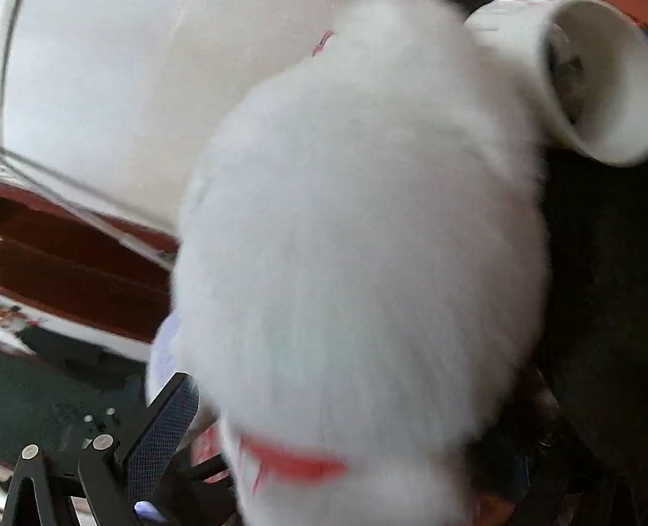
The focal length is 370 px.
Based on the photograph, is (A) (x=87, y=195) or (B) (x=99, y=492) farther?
(A) (x=87, y=195)

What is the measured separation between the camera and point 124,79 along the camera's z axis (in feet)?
1.60

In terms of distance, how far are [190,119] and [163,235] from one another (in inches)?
15.99

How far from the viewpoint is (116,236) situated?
0.80 m

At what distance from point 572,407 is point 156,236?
3.292 ft

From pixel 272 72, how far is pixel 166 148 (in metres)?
0.32

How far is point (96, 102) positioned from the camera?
509 mm

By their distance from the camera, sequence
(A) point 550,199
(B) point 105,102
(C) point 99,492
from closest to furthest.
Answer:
(C) point 99,492, (A) point 550,199, (B) point 105,102

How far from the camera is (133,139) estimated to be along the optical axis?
607mm

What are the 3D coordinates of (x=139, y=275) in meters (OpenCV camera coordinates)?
(-0.735, 0.037, 1.060)

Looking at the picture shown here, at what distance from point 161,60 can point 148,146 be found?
0.23 metres

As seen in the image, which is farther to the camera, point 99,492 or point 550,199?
point 550,199

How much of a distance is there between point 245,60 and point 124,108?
31.5cm

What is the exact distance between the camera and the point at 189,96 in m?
0.55

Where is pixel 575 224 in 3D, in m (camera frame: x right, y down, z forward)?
(0.067, -0.012, 0.060)

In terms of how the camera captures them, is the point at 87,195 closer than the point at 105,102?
No

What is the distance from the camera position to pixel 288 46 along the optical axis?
0.49 metres

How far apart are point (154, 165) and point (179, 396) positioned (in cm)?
77.4

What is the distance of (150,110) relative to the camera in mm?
559

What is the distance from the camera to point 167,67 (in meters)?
0.49

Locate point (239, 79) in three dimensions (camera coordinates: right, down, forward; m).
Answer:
(-0.173, -0.387, 0.537)

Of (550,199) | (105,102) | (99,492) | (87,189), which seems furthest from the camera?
(87,189)

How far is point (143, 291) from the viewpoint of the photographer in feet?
3.68
